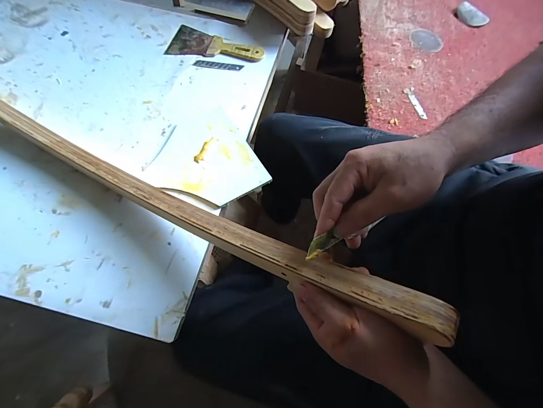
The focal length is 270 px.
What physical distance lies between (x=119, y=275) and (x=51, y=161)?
0.775ft

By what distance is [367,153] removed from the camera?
0.24m

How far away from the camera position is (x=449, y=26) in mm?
780

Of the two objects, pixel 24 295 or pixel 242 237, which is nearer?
pixel 242 237

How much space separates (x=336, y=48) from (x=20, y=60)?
934mm

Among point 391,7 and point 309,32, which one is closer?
point 309,32

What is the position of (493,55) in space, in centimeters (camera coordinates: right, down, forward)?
(62.6, -41.9, 75.0)

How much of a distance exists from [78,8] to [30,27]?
109 millimetres

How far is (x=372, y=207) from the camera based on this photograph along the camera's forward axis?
23.5cm

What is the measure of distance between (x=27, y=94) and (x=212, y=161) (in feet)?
1.28

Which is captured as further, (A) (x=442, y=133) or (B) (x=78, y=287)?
(B) (x=78, y=287)

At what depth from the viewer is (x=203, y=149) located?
0.45 metres

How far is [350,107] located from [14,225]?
105.4cm

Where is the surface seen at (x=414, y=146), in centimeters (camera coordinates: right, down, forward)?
(12.4, -5.0, 23.0)

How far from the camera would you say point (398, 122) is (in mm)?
610

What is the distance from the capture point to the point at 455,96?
668 millimetres

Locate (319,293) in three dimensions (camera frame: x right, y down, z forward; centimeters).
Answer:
(4.5, 8.4, 25.0)

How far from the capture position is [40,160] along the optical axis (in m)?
0.44

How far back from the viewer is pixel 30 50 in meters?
0.55

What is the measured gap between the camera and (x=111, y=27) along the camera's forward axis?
0.59 m

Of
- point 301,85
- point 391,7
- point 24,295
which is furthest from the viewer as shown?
point 301,85

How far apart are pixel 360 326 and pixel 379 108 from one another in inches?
21.61

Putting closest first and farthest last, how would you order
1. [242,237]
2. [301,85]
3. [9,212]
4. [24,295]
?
[242,237]
[24,295]
[9,212]
[301,85]
